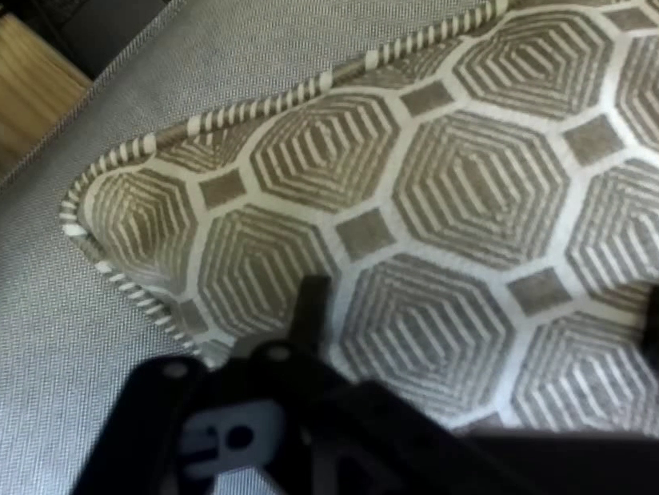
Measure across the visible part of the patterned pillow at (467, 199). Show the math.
Physical span: about 12.9 cm
Edge pixels: (467, 12), (467, 425)
Apparent span = 425 - 12 = 413 px
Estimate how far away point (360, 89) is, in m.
0.186
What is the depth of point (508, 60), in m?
0.176
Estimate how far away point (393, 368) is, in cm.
16.3
